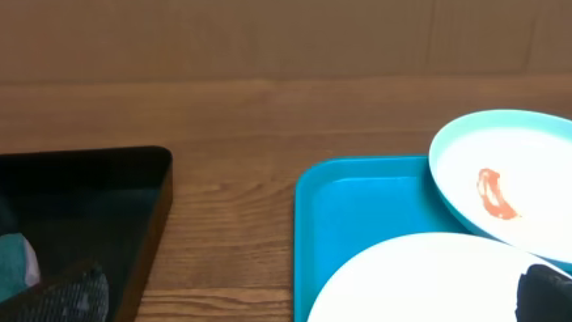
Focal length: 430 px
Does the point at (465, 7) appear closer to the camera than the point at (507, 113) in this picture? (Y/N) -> N.
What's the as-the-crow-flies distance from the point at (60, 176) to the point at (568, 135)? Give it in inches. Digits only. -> 18.9
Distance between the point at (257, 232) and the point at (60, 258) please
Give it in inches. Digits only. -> 5.9
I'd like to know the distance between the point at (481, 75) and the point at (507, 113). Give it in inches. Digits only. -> 7.1
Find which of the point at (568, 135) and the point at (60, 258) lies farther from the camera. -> point at (568, 135)
